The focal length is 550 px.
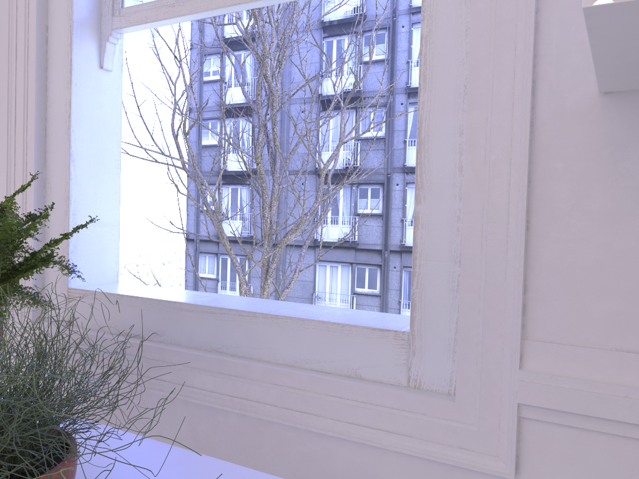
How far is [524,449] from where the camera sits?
3.10 ft

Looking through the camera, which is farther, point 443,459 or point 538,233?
point 443,459

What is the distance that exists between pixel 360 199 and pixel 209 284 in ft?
6.07

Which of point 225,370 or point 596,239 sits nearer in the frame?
point 596,239

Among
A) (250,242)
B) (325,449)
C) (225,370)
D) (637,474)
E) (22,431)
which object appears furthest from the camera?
(250,242)

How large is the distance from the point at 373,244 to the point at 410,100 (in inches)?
48.6

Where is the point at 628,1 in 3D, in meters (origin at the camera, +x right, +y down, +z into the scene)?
(0.29, -0.23, 0.53)

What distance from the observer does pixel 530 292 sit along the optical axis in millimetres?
938

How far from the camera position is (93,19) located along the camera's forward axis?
161 cm

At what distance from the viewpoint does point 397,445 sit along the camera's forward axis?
41.1 inches

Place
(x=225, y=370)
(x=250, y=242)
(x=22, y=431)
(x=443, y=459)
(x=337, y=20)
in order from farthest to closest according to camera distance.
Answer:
(x=250, y=242), (x=337, y=20), (x=225, y=370), (x=443, y=459), (x=22, y=431)

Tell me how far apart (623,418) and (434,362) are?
1.06 ft

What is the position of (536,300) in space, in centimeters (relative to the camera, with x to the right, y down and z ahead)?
(37, 10, 93)

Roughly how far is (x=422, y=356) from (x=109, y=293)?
878 mm

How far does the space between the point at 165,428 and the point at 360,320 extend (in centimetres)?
57

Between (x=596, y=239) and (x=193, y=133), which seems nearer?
(x=596, y=239)

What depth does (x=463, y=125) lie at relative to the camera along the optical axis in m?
1.03

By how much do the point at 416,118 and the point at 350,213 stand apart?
97cm

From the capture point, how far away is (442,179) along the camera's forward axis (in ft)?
3.43

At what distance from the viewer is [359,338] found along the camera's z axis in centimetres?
113

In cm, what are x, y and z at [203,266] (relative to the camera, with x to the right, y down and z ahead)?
(-118, 27, 562)

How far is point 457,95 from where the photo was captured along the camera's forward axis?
1030 millimetres

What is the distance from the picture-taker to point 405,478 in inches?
41.4
